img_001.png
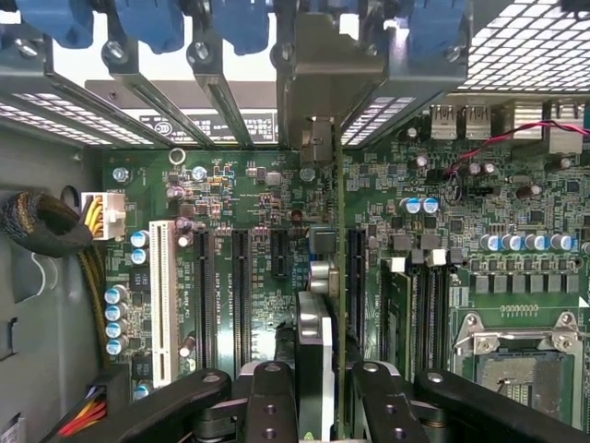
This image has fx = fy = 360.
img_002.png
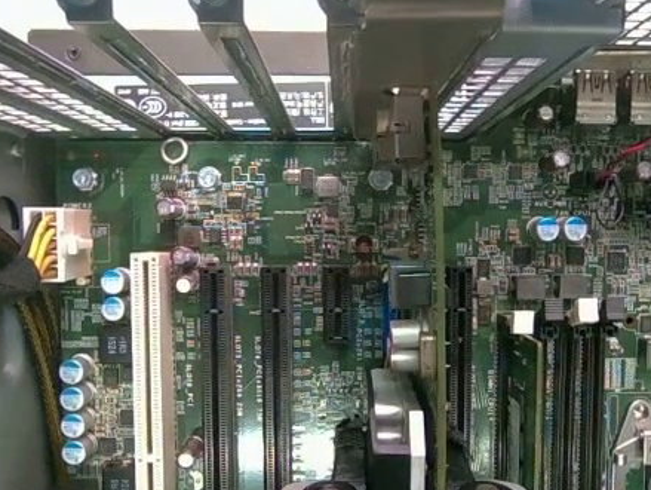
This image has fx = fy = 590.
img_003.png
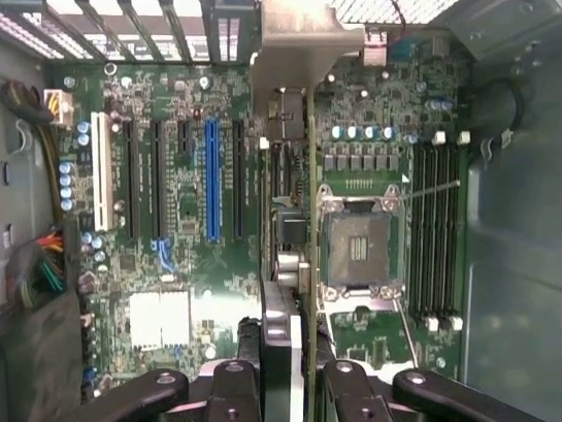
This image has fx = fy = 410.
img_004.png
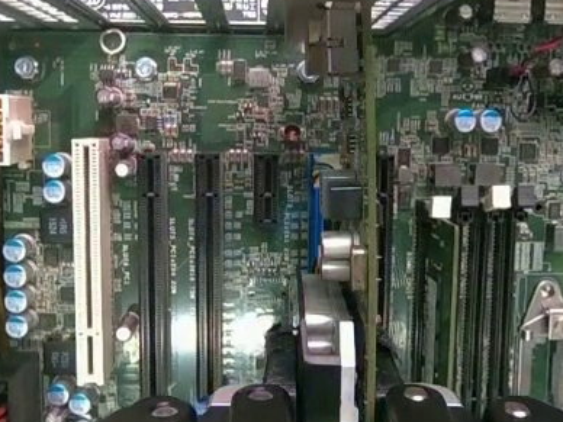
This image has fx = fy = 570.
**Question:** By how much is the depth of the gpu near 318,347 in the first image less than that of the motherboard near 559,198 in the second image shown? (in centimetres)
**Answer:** 8.3

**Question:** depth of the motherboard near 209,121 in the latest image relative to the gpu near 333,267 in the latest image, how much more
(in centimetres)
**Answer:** 6.5

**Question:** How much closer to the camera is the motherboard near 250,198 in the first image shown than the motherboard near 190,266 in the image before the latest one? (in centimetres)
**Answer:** 11.7

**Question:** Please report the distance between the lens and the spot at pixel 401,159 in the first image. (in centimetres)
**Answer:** 19.8

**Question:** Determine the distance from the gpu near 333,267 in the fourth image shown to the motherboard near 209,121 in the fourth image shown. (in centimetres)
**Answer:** 8.8

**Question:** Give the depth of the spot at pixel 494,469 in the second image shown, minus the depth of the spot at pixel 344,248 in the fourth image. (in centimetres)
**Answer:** 6.1

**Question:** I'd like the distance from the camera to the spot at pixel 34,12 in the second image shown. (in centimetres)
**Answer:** 9.8

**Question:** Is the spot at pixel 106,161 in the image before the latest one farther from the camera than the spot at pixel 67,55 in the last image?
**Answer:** yes

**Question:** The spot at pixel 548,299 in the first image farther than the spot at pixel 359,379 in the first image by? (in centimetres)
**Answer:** 10.4

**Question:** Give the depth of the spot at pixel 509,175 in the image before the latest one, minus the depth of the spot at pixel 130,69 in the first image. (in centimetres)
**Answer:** 20.1

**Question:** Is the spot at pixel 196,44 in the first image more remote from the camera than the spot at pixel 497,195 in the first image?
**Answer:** no

